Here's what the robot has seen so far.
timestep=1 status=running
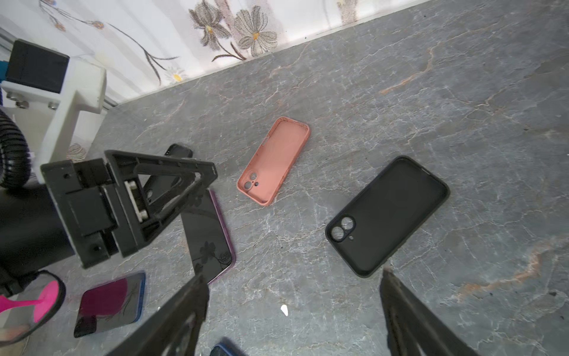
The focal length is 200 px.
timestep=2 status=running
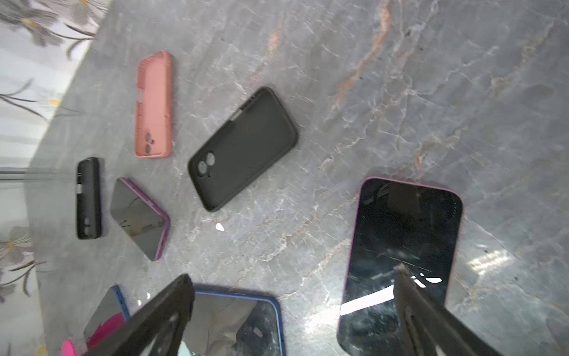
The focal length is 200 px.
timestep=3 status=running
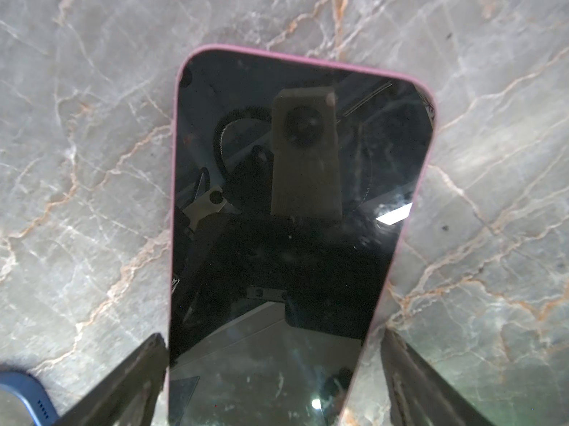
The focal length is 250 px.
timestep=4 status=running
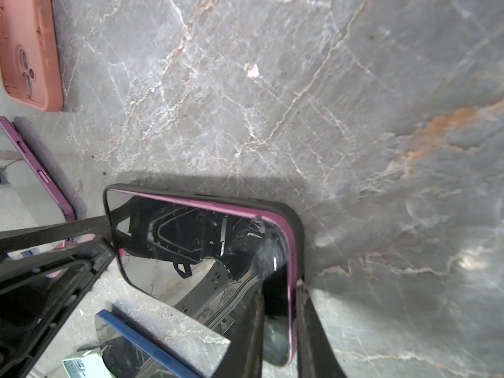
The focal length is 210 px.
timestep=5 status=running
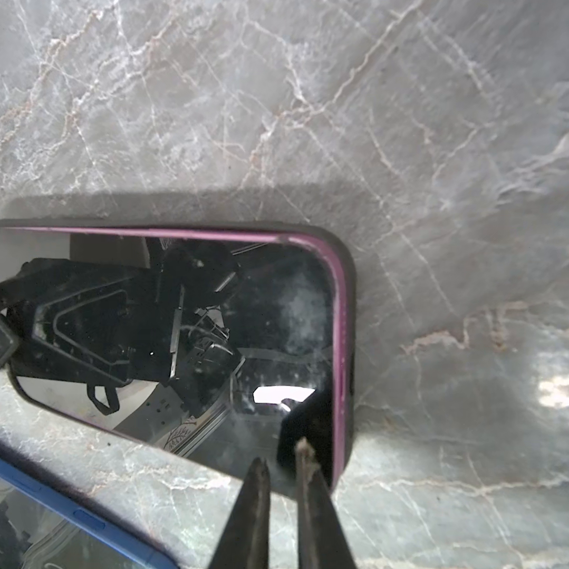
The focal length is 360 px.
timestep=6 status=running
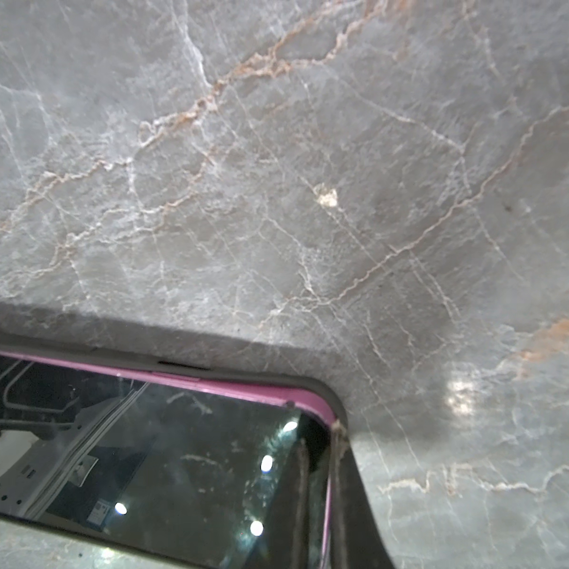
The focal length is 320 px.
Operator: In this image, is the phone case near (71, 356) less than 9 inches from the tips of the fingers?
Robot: Yes.
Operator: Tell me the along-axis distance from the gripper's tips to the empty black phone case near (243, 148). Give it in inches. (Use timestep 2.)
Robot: Roughly 6.4 inches ahead of the tips.
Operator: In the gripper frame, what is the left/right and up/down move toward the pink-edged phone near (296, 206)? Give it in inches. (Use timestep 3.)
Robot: I'd say 0.3 inches to the right and 2.1 inches up.
